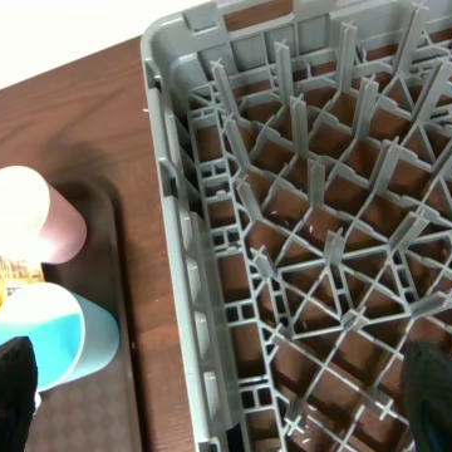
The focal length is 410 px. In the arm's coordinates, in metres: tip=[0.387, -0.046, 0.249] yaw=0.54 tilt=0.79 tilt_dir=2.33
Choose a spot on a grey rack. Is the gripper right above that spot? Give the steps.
Grey rack: pixel (369, 215)
Where the gripper would land: (292, 370)
Offset right in the picture ≈ 0.070 m
Offset up in the picture ≈ 0.124 m
Picture right, in the arm's axes = (cos(yaw), sin(yaw)) = (cos(0.54), sin(0.54)) = (0.858, 0.514)
Picture up, in the arm's axes = (-sin(yaw), cos(yaw)) = (-0.514, 0.858)
Move = offset right × picture right + offset up × picture up = 0.070 × (0.858, 0.514) + 0.124 × (-0.514, 0.858) = (-0.004, 0.142) m
New position = tip + move = (0.387, -0.046) + (-0.004, 0.142) = (0.383, 0.096) m
Distance to move = √((-0.004)² + 0.142²) = 0.142 m
Lined up (within 0.02 m)? 0.142 ≥ 0.02, so no
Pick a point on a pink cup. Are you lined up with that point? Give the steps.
Pink cup: pixel (20, 211)
Where the gripper would land: (292, 370)
Offset right in the picture ≈ -0.235 m
Offset up in the picture ≈ 0.133 m
Picture right, in the arm's axes = (cos(yaw), sin(yaw)) = (cos(0.54), sin(0.54)) = (0.858, 0.514)
Picture up, in the arm's axes = (-sin(yaw), cos(yaw)) = (-0.514, 0.858)
Move = offset right × picture right + offset up × picture up = -0.235 × (0.858, 0.514) + 0.133 × (-0.514, 0.858) = (-0.270, -0.007) m
New position = tip + move = (0.387, -0.046) + (-0.270, -0.007) = (0.117, -0.053) m
Distance to move = √((-0.270)² + (-0.007)²) = 0.270 m
Lined up (within 0.02 m)? 0.270 ≥ 0.02, so no
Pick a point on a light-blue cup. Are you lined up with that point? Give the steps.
Light-blue cup: pixel (70, 328)
Where the gripper would land: (292, 370)
Offset right in the picture ≈ -0.192 m
Offset up in the picture ≈ 0.032 m
Picture right, in the arm's axes = (cos(yaw), sin(yaw)) = (cos(0.54), sin(0.54)) = (0.858, 0.514)
Picture up, in the arm's axes = (-sin(yaw), cos(yaw)) = (-0.514, 0.858)
Move = offset right × picture right + offset up × picture up = -0.192 × (0.858, 0.514) + 0.032 × (-0.514, 0.858) = (-0.181, -0.071) m
New position = tip + move = (0.387, -0.046) + (-0.181, -0.071) = (0.206, -0.117) m
Distance to move = √((-0.181)² + (-0.071)²) = 0.194 m
Lined up (within 0.02 m)? 0.194 ≥ 0.02, so no
